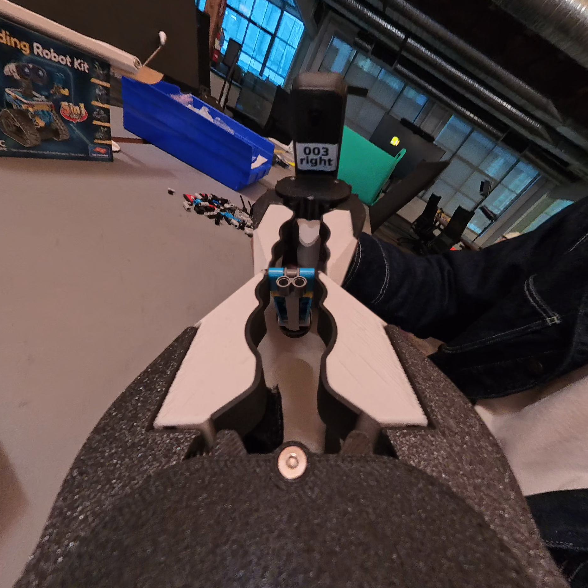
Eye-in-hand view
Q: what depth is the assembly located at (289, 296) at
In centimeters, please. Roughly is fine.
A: About 14 cm.
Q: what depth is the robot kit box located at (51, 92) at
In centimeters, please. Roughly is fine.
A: About 31 cm.
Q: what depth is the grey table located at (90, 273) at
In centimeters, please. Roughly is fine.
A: About 23 cm.
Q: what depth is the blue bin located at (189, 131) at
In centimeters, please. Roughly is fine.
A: About 53 cm.
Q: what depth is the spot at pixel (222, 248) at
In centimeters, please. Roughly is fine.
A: About 37 cm.
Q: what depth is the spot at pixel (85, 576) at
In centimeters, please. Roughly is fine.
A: About 4 cm.
